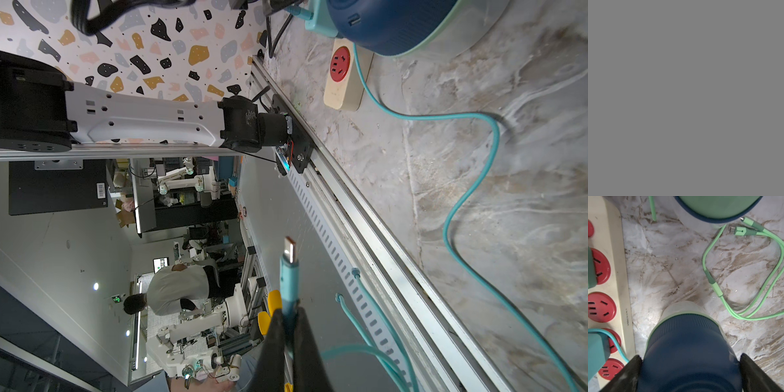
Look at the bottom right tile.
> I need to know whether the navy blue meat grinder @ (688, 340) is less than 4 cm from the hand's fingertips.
yes
